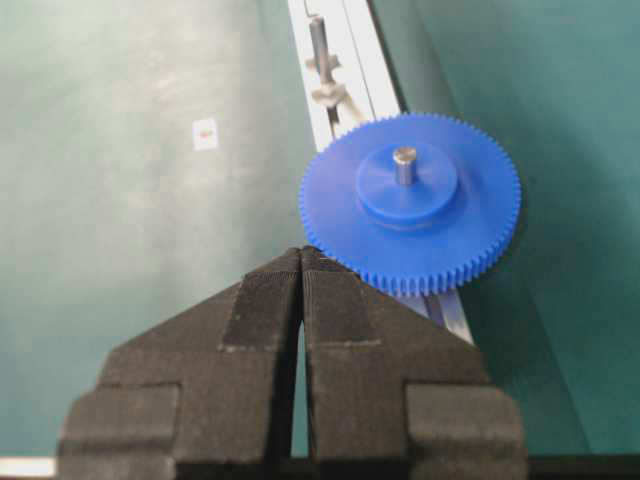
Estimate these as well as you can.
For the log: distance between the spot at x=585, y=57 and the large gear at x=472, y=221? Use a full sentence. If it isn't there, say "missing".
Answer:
Taking depth into account, the spot at x=585, y=57 and the large gear at x=472, y=221 are 20.8 centimeters apart.
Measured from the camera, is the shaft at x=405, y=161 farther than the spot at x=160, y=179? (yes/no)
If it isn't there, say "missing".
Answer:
no
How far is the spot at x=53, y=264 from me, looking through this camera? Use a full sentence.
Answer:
The spot at x=53, y=264 has a depth from the camera of 43.0 centimeters.
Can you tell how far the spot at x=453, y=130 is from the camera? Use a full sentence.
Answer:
In this image, the depth of the spot at x=453, y=130 is roughly 37.9 centimeters.
